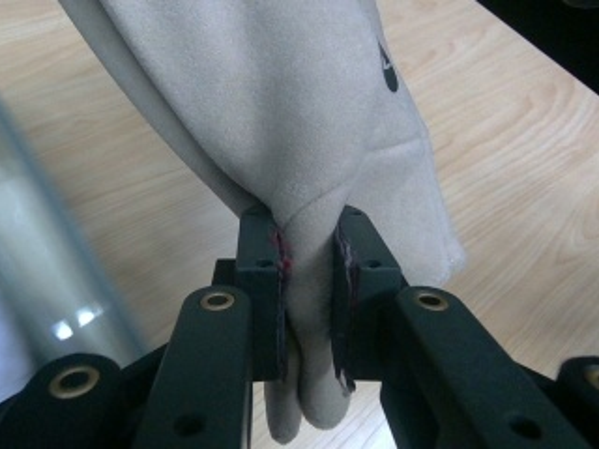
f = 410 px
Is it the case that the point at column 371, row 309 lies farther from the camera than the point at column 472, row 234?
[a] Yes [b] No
b
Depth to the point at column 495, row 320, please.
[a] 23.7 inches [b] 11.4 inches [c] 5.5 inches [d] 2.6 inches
b
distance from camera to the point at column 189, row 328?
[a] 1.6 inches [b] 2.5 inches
b
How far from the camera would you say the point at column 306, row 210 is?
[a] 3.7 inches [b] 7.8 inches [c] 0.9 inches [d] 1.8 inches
a
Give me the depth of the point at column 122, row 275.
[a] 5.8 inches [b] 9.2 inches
b
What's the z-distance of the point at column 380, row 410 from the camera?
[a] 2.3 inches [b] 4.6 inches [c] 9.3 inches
c
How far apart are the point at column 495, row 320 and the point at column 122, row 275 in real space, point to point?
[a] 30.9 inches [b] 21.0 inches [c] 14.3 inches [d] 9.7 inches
d
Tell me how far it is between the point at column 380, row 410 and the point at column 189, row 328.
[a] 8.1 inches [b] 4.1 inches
a
